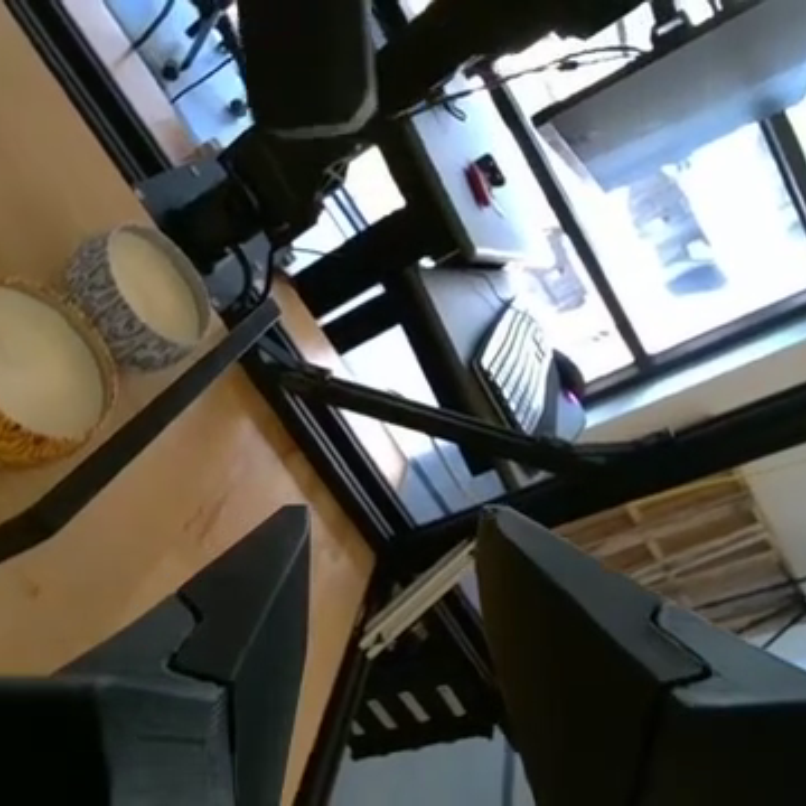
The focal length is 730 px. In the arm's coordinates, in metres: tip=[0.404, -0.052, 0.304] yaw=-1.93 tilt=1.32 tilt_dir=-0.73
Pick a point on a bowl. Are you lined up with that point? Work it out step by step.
Bowl: at (12, 368)
Spot straight below the gripper: left of the image
Error right in the image ≈ -0.013 m, after correcting for the viewing angle (in raw pixels, the point is right of the landing spot)
Error up in the image ≈ 0.105 m
Image right, in the arm's axes = (cos(yaw), sin(yaw)) = (cos(-1.93), sin(-1.93)) = (-0.352, -0.936)
Image up, in the arm's axes = (-sin(yaw), cos(yaw)) = (0.936, -0.352)
Move = error right × image right + error up × image up = -0.013 × (-0.352, -0.936) + 0.105 × (0.936, -0.352) = (0.103, -0.025) m
Goal = tip + move = (0.404, -0.052) + (0.103, -0.025) = (0.507, -0.077) m
Distance to move = √(0.103² + (-0.025)²) = 0.106 m
Lined up (within 0.02 m)? 0.106 ≥ 0.02, so no
